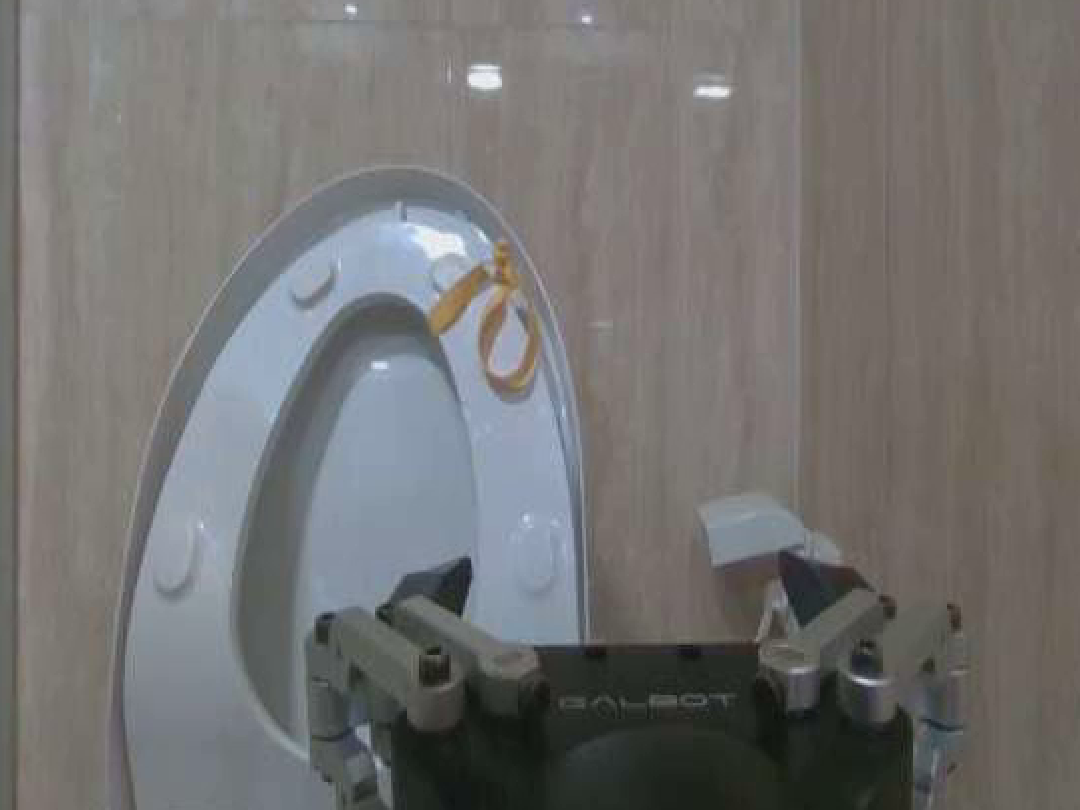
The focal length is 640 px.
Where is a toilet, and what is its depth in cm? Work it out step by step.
Pixel: (340, 449)
Edge pixels: (136, 504), (582, 513)
Apparent size = sqrt((582 - 136)**2 + (513 - 504)**2) = 446 px
Physical size ~ 38.3 cm
Depth = focal length * physical size / apparent size = 640 * 38.3 / 446 = 55.0 cm
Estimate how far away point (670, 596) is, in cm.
82.8
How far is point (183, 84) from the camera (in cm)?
85.6
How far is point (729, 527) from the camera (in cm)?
73.1
